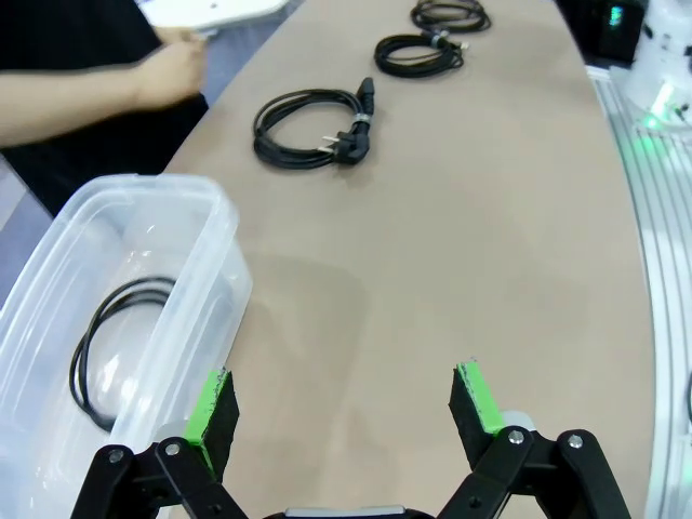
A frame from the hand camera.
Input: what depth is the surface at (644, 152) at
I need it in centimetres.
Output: 56.4 centimetres
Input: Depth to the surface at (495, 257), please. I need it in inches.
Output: 13.3 inches
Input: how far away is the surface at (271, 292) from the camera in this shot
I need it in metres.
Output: 0.360 metres
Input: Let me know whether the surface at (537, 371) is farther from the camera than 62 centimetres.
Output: no
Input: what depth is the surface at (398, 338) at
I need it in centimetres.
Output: 31.4 centimetres
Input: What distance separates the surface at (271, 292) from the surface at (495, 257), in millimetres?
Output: 208 millimetres
